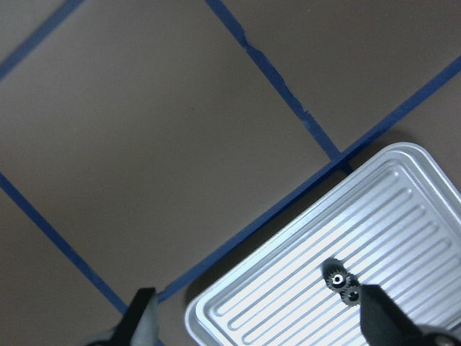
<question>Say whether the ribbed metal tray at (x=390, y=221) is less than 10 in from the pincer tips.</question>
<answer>yes</answer>
